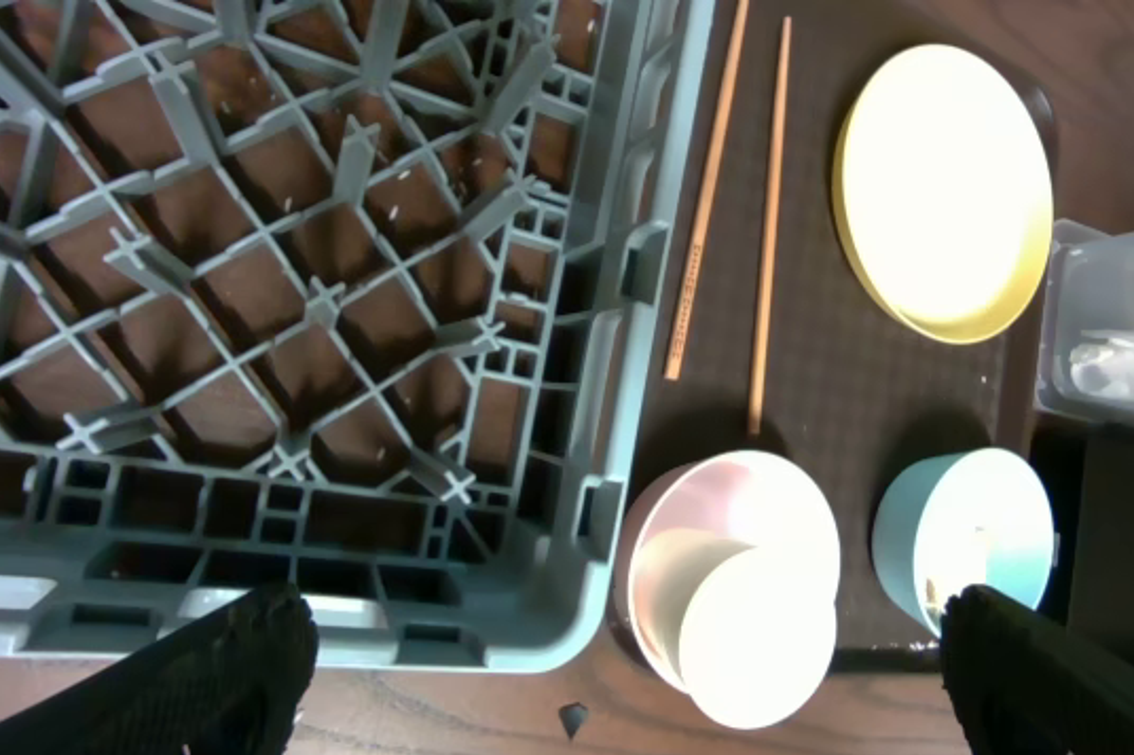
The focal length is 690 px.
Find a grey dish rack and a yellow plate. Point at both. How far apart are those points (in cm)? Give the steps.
Grey dish rack: pixel (108, 531), depth ≈ 25.4 cm
Yellow plate: pixel (940, 155), depth ≈ 43.7 cm
Difference in the image plane ≈ 44.4 cm
Depth difference = 43.7 - 25.4 = 18.3 cm
Total distance = √(difference in the image plane² + depth difference²) = √(44.4² + 18.3²) = 48.0 cm
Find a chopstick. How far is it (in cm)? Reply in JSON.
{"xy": [785, 45], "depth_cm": 39.1}
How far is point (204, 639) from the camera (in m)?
0.077
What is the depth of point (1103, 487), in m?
0.506
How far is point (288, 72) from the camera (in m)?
0.284
